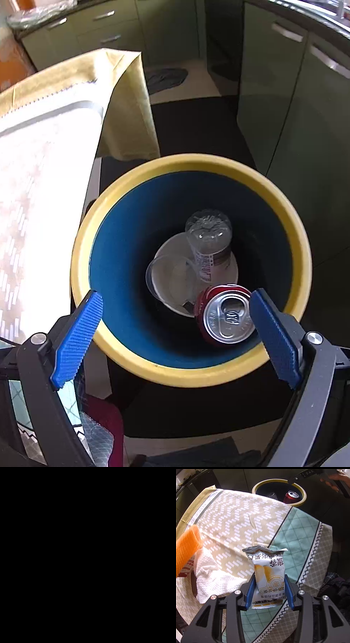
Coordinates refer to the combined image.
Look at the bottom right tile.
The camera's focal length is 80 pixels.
Range to the point at (292,595)? A rough figure will do. Answer: 3 inches
The yellow-rimmed blue bin at (303,494) — depth? A rough figure will do. Answer: 10 inches
Of the white snack packet at (266,565) and the white paper towel at (213,576), which sits deeper in the scene? Answer: the white paper towel
Would the patterned tablecloth at (237,522) be more than 4.1 inches from the camera in this shot? (yes/no) Answer: yes
How far away from the viewer does the point at (268,565) sit? A rough figure will do. Answer: 4 inches
How far away from the viewer does the point at (304,559) sit? A rough figure will do. Answer: 6 inches
Estimate how far from the lens the point at (317,507) is. A rough figure will do. Answer: 21 inches
